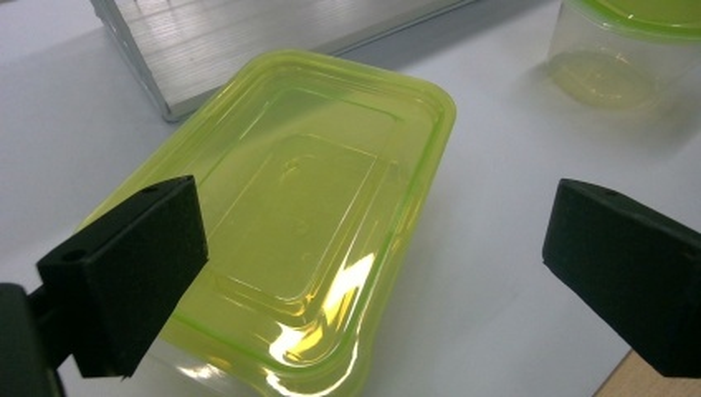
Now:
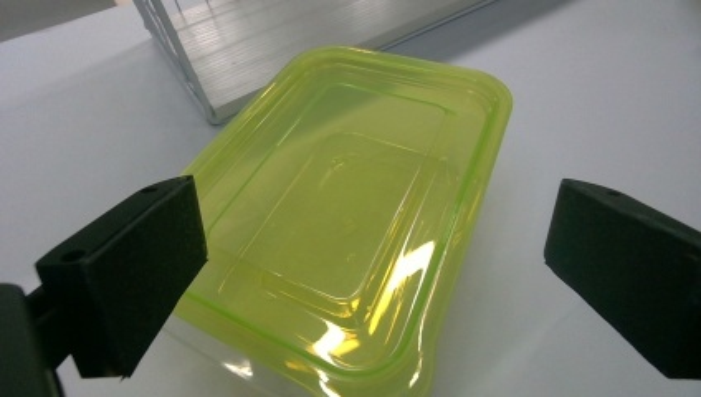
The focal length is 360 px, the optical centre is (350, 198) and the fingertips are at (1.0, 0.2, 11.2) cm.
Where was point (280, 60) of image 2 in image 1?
[238, 58]
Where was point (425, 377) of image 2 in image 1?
[360, 372]
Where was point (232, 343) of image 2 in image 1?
[185, 347]
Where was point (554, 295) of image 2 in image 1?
[492, 293]
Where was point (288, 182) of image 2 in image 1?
[244, 183]
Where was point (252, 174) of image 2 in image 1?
[208, 173]
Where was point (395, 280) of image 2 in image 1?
[341, 279]
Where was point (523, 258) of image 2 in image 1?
[465, 259]
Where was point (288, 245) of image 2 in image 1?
[243, 247]
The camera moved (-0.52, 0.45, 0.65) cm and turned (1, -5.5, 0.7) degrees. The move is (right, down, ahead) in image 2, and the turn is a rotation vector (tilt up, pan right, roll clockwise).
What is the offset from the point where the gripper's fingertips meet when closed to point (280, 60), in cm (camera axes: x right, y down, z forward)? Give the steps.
In image 1: (238, 58)
Lens distortion: small
Corrected for the turn = (238, 58) rotated by (-1, 5.5, -0.7) degrees = (274, 70)
Parallax in y = 70 - 60 = 10 px
Pixels from centre = 70 - 198 = -128 px
Depth = (focal length * move down - pixels from centre * move ahead) / parallax = (360 * 0.45 - (-128) * 0.65) / 10 = (162 - (-83.2)) / 10 = 245.2 / 10 = 24.5 cm
Right of the camera = (x - centre x) * depth / focal length = (280 - 350) * 24.5 / 360 = -4.8 cm
Down from the camera = (y - centre y) * depth / focal length = (60 - 198) * 24.5 / 360 = -9.4 cm
From the fingertips = (right, down, depth) - fingertips = (-4.8, -9.4, 24.5) - (1.0, 0.2, 11.2) = (-5.8, -9.6, 13.3) cm
Between the fingers? no
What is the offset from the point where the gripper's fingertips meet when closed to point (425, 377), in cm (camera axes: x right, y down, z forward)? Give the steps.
In image 1: (360, 372)
Lens distortion: small, but the point shifts too little to triangulate reliably
Depth ~ 12.8 cm
Right of the camera = (x - centre x) * depth / focal length = (425 - 350) * 12.8 / 360 = 2.7 cm
Down from the camera = (y - centre y) * depth / focal length = (377 - 198) * 12.8 / 360 = 6.4 cm
From the fingertips = (right, down, depth) - fingertips = (2.7, 6.4, 12.8) - (1.0, 0.2, 11.2) = (1.7, 6.2, 1.6) cm
Between the fingers? no
